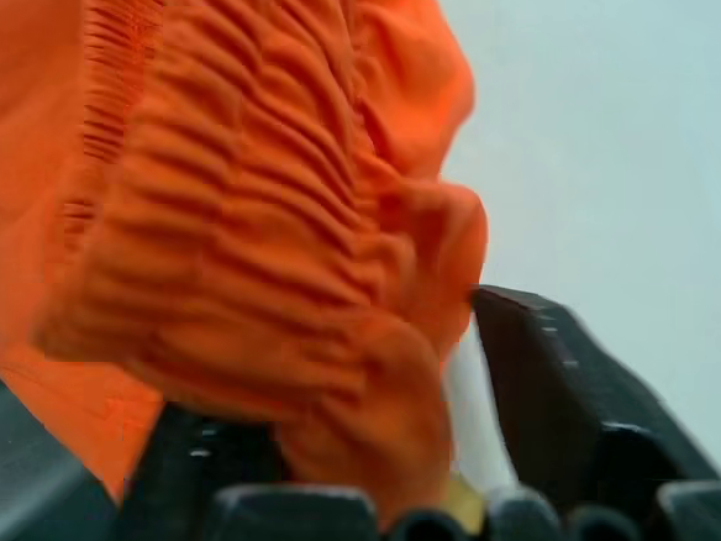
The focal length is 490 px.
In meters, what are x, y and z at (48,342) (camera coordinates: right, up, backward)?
(-0.049, -0.011, -0.076)

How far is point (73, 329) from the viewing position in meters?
0.072

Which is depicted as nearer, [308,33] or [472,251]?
[308,33]

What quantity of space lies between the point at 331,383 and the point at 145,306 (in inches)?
1.16

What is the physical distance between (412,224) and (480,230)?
0.022 m

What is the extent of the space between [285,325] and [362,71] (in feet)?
0.164

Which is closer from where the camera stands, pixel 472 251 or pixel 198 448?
pixel 198 448

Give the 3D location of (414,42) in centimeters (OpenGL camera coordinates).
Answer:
(1.1, 4.5, -9.6)

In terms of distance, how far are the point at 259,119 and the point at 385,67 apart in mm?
39

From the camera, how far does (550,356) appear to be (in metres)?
0.069

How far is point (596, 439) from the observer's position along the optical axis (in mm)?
62

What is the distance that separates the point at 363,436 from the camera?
0.230 ft

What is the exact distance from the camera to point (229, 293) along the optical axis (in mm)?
65

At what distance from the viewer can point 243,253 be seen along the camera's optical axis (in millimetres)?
64

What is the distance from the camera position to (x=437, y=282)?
0.311ft

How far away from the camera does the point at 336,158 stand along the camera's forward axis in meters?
0.070

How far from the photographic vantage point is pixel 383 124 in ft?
0.289

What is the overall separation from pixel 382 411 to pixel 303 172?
0.036 meters

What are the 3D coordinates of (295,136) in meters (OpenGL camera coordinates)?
(-0.009, 0.018, -0.065)
